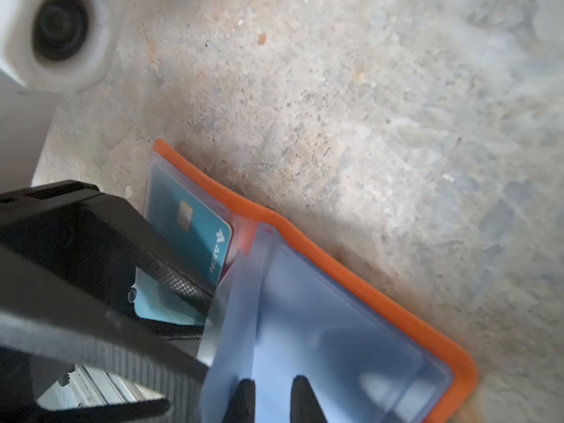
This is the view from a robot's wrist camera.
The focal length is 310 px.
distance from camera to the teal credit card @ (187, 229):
12.8 cm
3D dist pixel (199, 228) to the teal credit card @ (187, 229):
0.8 cm
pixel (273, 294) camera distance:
10.9 cm
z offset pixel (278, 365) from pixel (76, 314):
3.8 cm
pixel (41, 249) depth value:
10.0 cm
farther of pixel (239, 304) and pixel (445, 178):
pixel (239, 304)
